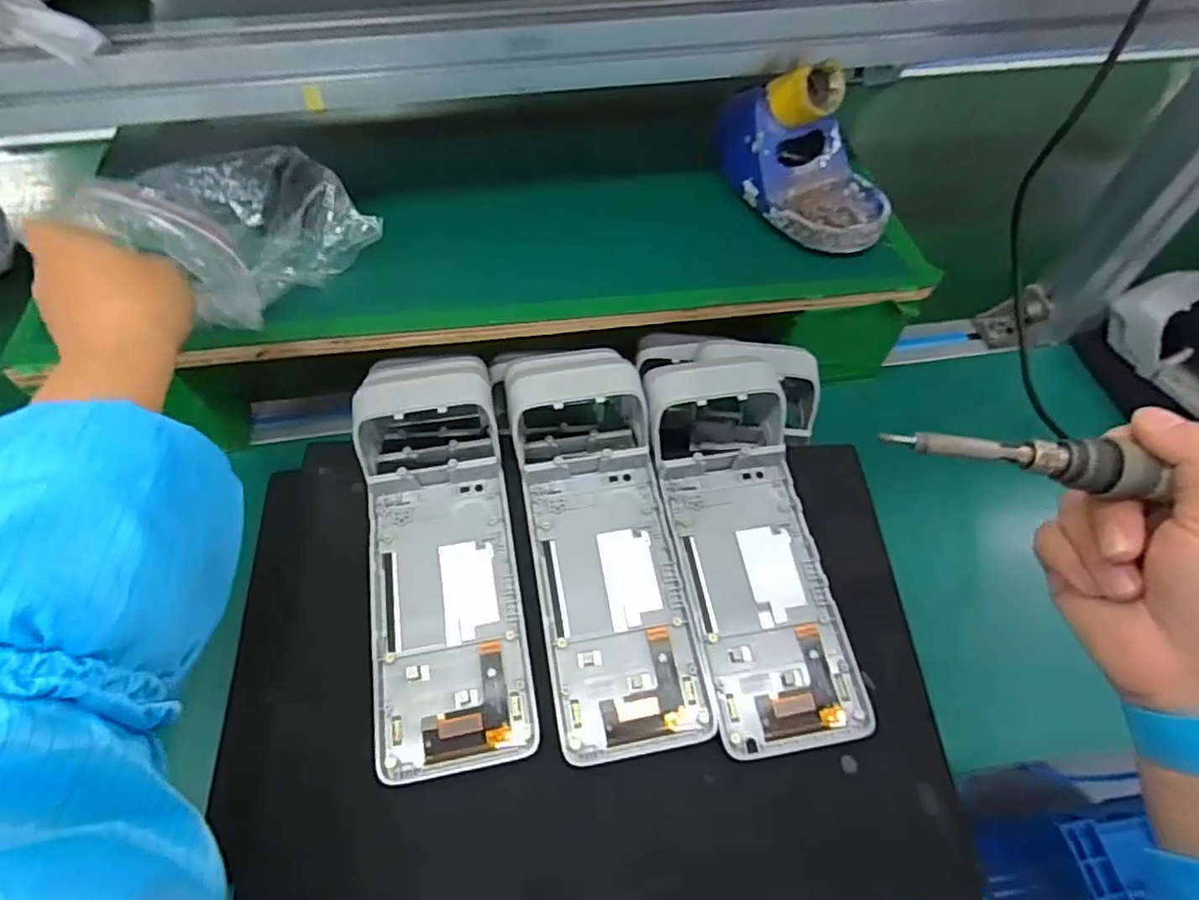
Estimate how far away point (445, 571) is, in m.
0.330
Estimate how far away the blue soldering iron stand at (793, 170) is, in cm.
44.8
